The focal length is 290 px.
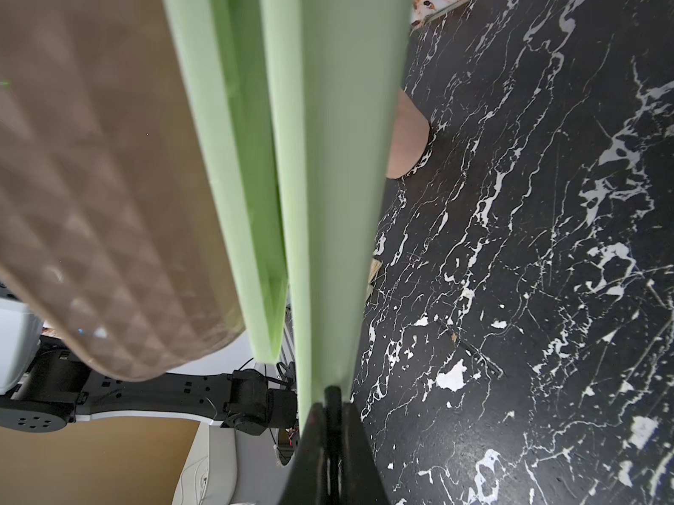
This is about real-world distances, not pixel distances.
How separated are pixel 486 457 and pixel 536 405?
0.066 meters

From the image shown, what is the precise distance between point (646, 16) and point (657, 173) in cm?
15.0

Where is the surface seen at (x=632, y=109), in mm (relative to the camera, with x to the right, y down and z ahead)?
(252, -113, 242)

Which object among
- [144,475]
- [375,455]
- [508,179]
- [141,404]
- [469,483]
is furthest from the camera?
[144,475]

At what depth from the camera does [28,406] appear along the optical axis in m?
0.329

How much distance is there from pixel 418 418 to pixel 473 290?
15.4cm

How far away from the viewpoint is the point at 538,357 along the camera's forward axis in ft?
0.810

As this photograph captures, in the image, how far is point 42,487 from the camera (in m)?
0.903

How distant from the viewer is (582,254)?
242 mm

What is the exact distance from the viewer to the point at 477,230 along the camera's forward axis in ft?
1.110

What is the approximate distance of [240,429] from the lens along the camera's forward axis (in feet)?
1.521

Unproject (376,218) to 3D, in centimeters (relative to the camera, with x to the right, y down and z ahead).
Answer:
(0.8, -0.6, 5.8)

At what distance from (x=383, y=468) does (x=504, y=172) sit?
36.4cm

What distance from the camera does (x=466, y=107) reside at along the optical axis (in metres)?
0.415

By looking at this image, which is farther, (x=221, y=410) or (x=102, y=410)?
(x=221, y=410)

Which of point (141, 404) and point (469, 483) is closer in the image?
point (469, 483)

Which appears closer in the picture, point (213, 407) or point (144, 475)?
point (213, 407)

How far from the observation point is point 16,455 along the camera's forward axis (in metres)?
0.860

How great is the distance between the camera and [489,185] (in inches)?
13.50

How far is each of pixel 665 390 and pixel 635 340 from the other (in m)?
0.031

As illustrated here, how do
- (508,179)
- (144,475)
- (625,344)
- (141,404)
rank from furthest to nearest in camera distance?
1. (144,475)
2. (141,404)
3. (508,179)
4. (625,344)

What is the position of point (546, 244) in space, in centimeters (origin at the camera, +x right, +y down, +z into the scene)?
(19.8, -0.7, 26.9)

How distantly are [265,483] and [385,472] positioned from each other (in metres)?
0.376
